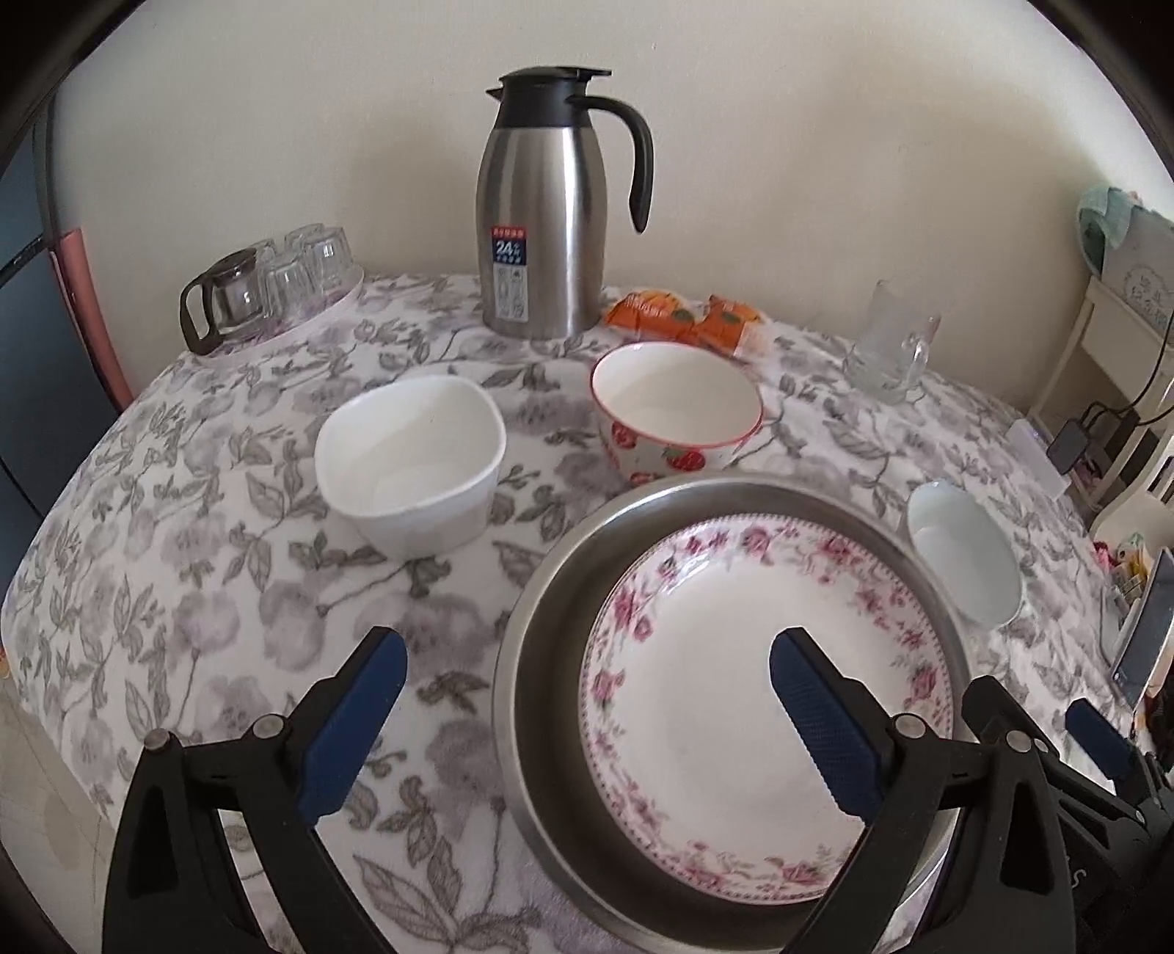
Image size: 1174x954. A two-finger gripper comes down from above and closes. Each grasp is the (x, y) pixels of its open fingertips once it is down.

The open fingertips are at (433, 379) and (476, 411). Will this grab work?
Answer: No

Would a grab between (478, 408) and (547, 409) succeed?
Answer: No

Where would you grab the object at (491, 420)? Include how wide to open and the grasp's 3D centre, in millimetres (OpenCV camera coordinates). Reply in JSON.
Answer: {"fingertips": [[459, 467], [539, 470]], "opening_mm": 48, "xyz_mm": [-52, -21, 263]}

